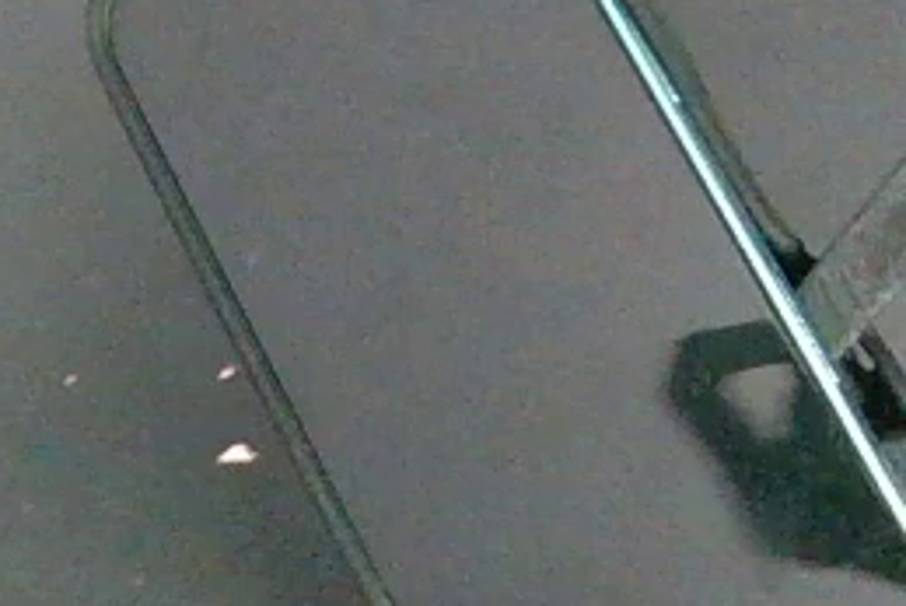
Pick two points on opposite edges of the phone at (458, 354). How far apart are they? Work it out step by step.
Actual size: about 7.7 cm
Endpoints: (283, 455), (754, 185)
Size in pixels = sqrt((754 - 283)^2 + (455 - 185)^2) = 543 px
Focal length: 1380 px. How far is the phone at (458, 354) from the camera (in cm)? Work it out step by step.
Depth = focal length * actual size / size in pixels = 1380 * 7.7 / 543 = 19.6 cm
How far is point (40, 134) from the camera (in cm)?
30.0
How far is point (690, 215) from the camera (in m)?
0.178
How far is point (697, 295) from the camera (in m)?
0.178
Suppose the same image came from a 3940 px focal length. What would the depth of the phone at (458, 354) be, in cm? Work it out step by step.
Depth = focal length * actual size / size in pixels = 3940 * 7.7 / 543 = 55.9 cm
